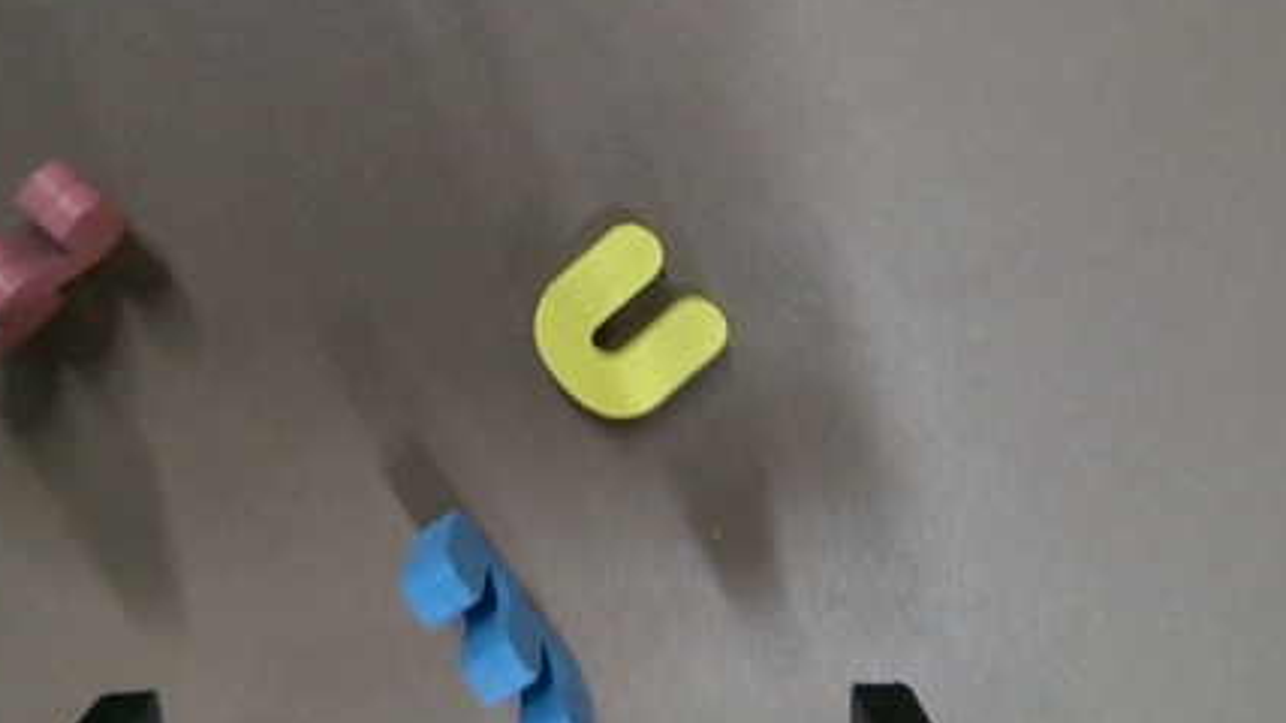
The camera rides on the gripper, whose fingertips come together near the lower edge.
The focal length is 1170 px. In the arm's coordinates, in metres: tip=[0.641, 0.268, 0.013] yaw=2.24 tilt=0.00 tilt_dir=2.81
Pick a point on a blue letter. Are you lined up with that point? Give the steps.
Blue letter: pixel (498, 652)
Where the gripper would land: (510, 703)
Error right in the image: about -0.001 m
Error up in the image: about 0.010 m
Image right, in the arm's axes = (cos(yaw), sin(yaw)) = (cos(2.24), sin(2.24)) = (-0.620, 0.784)
Image up, in the arm's axes = (-sin(yaw), cos(yaw)) = (-0.784, -0.620)
Move = error right * image right + error up * image up = -0.001 * (-0.620, 0.784) + 0.010 * (-0.784, -0.620) = (-0.007, -0.007) m
Target = tip + move = (0.641, 0.268) + (-0.007, -0.007) = (0.634, 0.261) m
Length of the move = sqrt((-0.007)^2 + (-0.007)^2) = 0.010 m
Lined up (within 0.02 m)? 0.010 < 0.02, so yes
